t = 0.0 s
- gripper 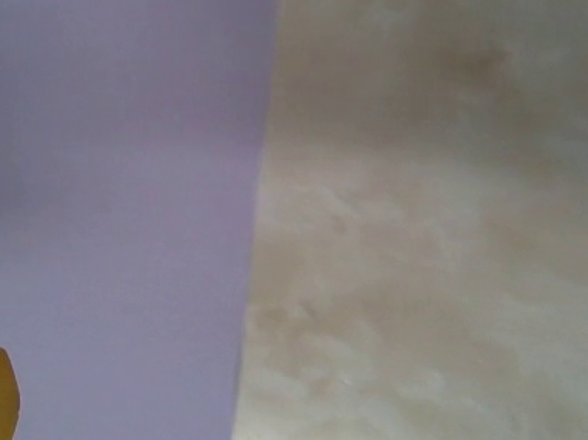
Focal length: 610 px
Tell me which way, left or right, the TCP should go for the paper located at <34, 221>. Left
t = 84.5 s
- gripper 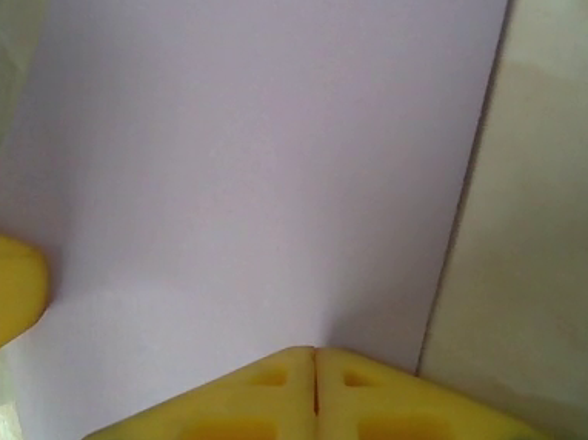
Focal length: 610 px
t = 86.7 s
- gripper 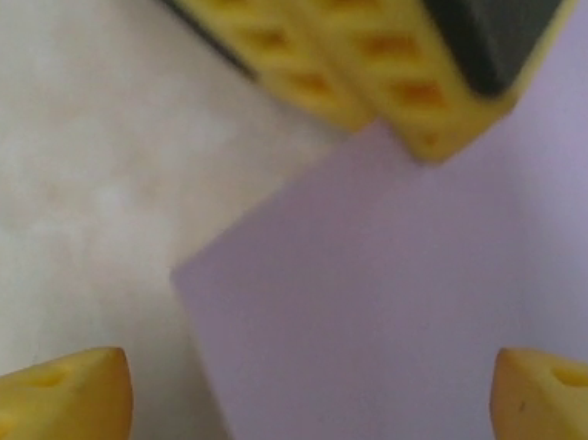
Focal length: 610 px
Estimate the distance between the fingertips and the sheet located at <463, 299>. 5.9 centimeters
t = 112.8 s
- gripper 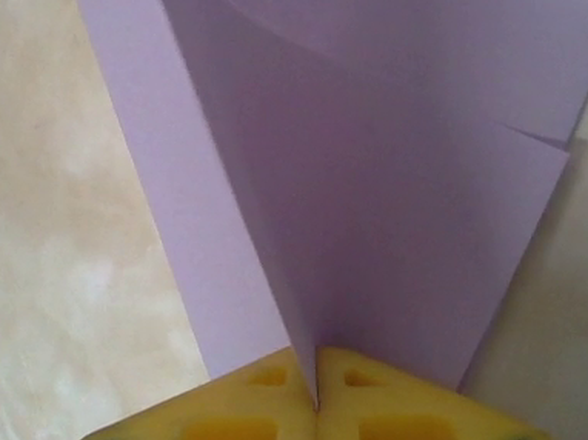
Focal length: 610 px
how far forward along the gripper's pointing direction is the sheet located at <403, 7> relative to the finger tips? 1.8 centimeters
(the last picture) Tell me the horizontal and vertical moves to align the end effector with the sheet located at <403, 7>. Right: 1.3 centimeters, up: 5.3 centimeters
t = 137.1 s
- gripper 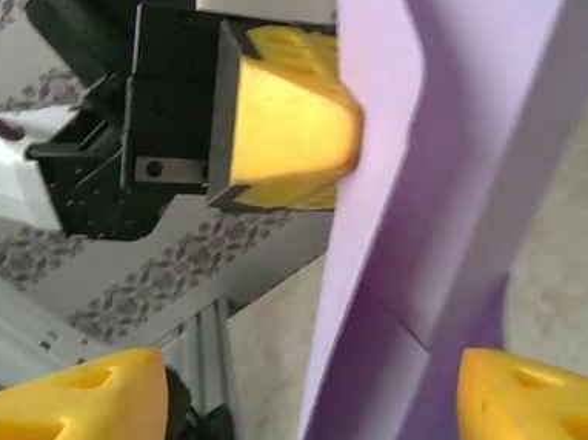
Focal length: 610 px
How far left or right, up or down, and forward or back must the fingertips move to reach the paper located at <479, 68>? Right: 3.2 centimeters, up: 3.7 centimeters, forward: 4.1 centimeters
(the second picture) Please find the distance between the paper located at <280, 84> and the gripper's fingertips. 4.6 centimeters
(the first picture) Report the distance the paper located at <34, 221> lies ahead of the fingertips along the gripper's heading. 9.7 centimeters
